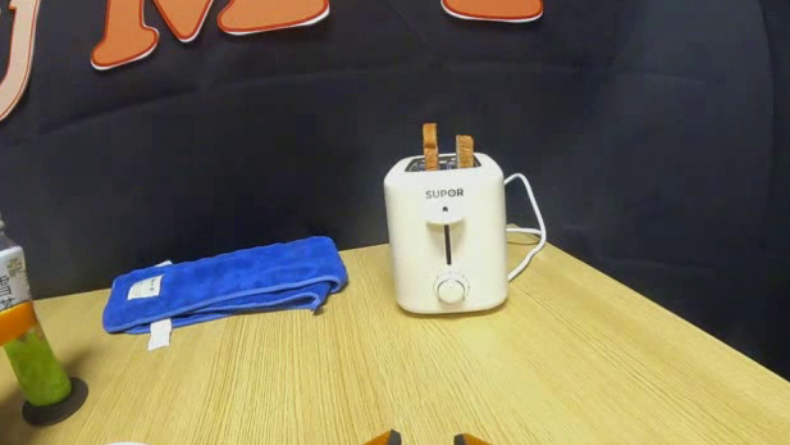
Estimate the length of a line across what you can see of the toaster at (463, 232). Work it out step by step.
Real size: about 12.0 cm
Edge pixels: (390, 237), (505, 230)
Size in the image = sqrt((505 - 390)^2 + (237 - 230)^2) = 115 px
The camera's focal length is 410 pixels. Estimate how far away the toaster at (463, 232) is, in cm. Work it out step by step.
Depth = focal length * real size / size in the image = 410 * 12.0 / 115 = 42.8 cm
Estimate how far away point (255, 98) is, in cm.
53.0
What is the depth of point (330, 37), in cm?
51.0
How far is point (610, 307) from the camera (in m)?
0.42
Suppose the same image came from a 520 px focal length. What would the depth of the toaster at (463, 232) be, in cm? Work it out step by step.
Depth = focal length * real size / size in the image = 520 * 12.0 / 115 = 54.3 cm
